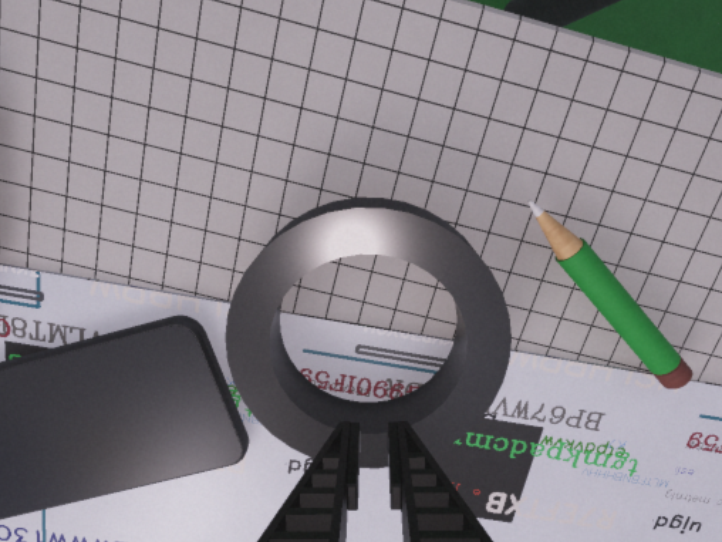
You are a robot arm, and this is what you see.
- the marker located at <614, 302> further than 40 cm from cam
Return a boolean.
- false
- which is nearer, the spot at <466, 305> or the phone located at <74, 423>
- the spot at <466, 305>
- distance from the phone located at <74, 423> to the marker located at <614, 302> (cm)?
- 23.5 cm
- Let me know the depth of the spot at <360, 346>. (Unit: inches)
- 8.6 in
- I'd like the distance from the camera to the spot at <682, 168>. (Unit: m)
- 0.196 m
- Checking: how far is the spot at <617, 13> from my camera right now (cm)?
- 100.9 cm
